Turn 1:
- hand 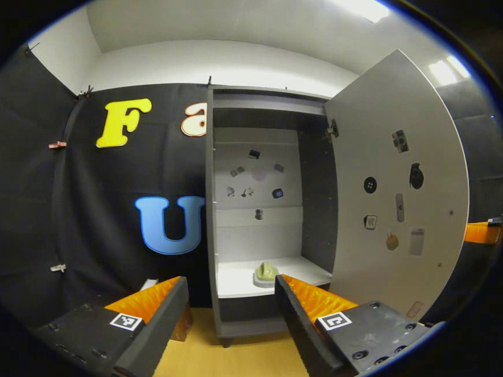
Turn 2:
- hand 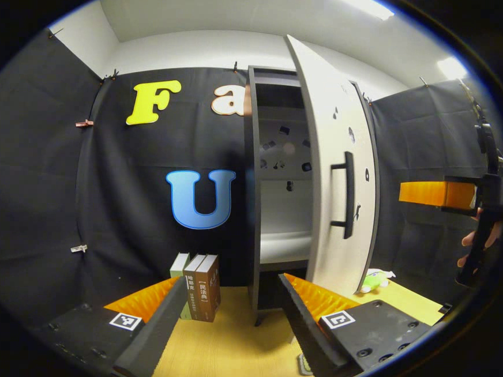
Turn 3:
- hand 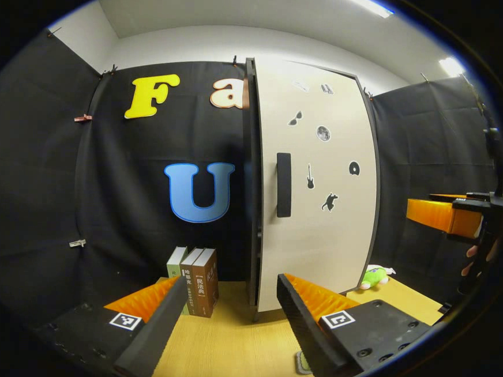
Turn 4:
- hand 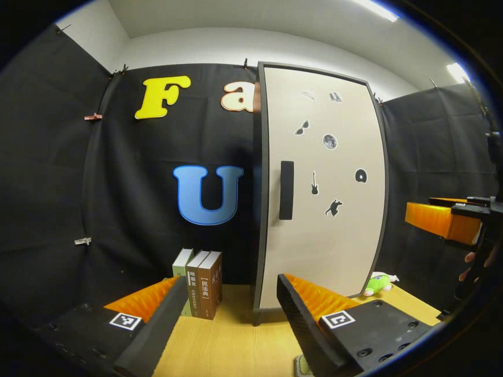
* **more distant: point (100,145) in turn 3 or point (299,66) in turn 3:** point (100,145) in turn 3
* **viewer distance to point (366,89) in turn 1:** 33.6 cm
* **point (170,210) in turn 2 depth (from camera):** 76.9 cm
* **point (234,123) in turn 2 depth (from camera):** 85.5 cm
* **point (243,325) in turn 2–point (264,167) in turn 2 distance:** 71.0 cm
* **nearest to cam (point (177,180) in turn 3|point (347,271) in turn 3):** point (347,271) in turn 3
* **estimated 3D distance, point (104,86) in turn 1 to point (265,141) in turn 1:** 104.4 cm
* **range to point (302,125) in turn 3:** 40.7 cm
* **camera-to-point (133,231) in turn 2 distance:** 69.1 cm
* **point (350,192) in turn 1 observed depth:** 45.7 cm
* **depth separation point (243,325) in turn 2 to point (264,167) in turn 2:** 29.8 cm
